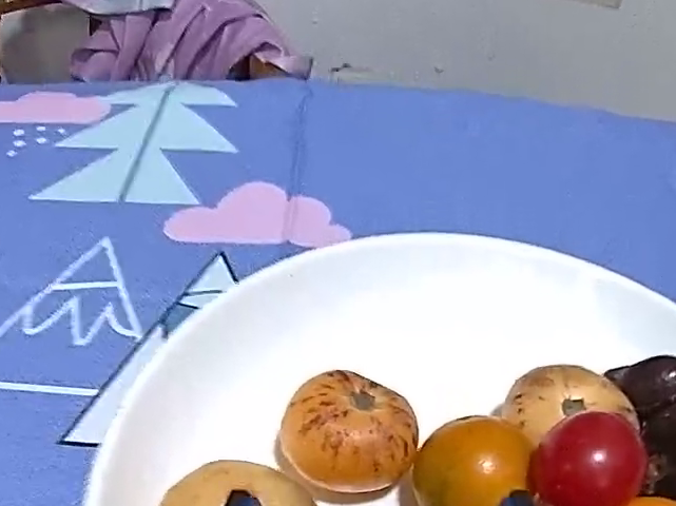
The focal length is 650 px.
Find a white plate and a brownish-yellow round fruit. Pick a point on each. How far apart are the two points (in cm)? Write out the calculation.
White plate: pixel (442, 317), depth ≈ 24.7 cm
Brownish-yellow round fruit: pixel (348, 432), depth ≈ 18.1 cm
Difference in the image plane ≈ 4.8 cm
Depth difference = 24.7 - 18.1 = 6.6 cm
Straight-line distance = √(difference in the image plane² + depth difference²) = √(4.8² + 6.6²) = 8.2 cm
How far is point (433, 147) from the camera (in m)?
0.369
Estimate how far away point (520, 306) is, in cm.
25.4
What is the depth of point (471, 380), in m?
0.239
